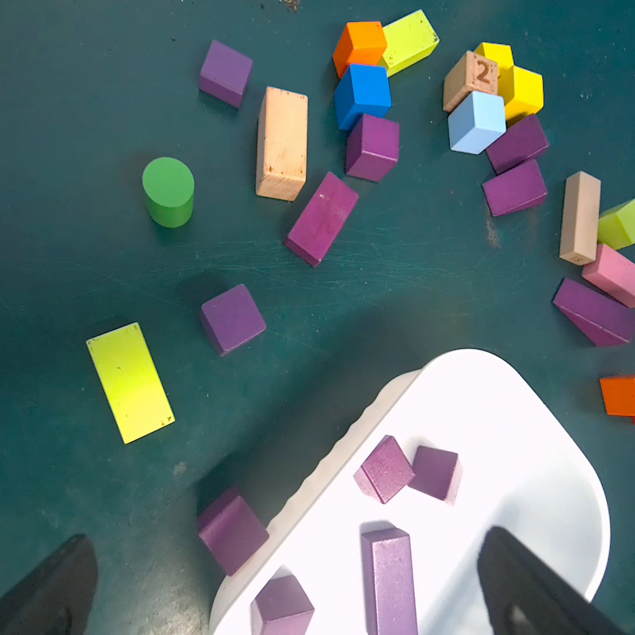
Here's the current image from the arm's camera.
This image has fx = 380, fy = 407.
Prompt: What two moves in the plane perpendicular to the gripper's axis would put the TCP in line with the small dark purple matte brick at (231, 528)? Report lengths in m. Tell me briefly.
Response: You'd move 0.030 metres left and 0.103 metres down.

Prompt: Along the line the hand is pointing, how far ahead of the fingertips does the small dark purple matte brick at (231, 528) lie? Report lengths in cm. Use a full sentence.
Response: The small dark purple matte brick at (231, 528) lies ahead of the gripper tips, along the gripper axis, by 7.7 centimetres.

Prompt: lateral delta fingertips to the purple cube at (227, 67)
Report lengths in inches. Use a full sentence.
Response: The horizontal offset in the image from the tool tip to the purple cube at (227, 67) is 1.6 inches left.

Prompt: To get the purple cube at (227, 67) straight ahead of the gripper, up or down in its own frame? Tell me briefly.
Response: The gripper should go up.

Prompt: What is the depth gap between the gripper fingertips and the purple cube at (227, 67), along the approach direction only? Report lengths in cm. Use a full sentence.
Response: Measured along the approach axis, the fingertips are short of the purple cube at (227, 67) by 24.2 centimetres.

